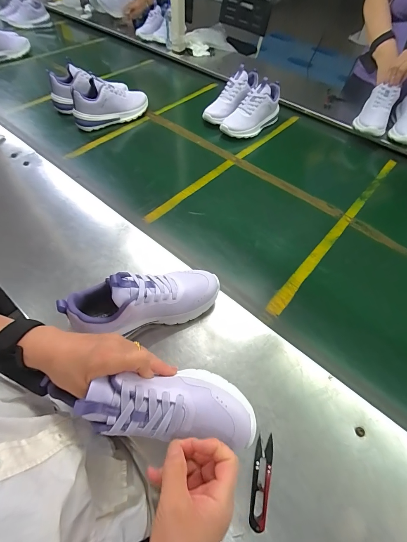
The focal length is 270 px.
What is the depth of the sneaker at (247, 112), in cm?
85.6
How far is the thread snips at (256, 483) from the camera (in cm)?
35.1
